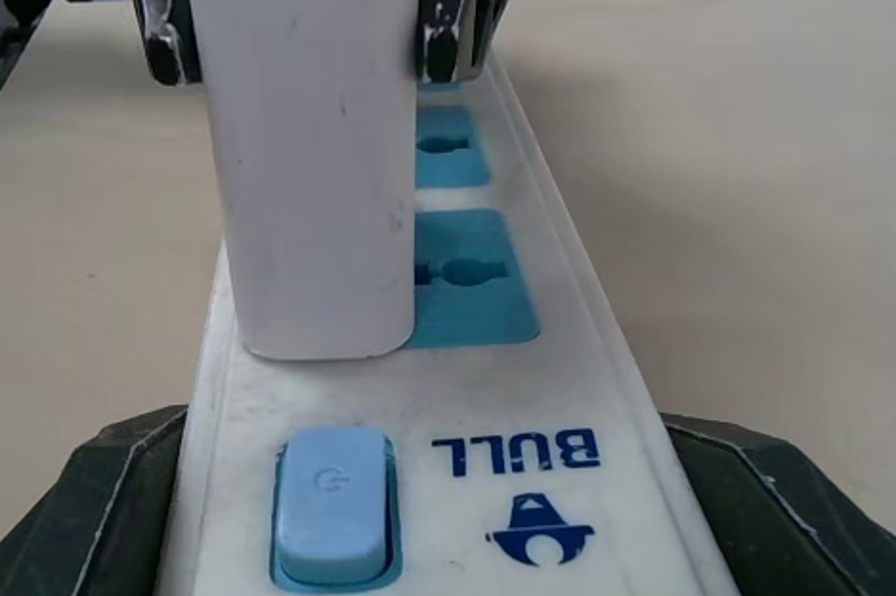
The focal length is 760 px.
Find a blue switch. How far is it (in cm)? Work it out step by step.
Pixel: (331, 524)
Edges: (277, 506), (386, 506)
Apparent size = 386 - 277 = 109 px
Physical size ≈ 1.0 cm
Depth = focal length × physical size / apparent size = 760 × 1.0 / 109 = 7.0 cm
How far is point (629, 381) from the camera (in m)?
0.09
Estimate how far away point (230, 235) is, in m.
0.08
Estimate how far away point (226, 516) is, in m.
0.07
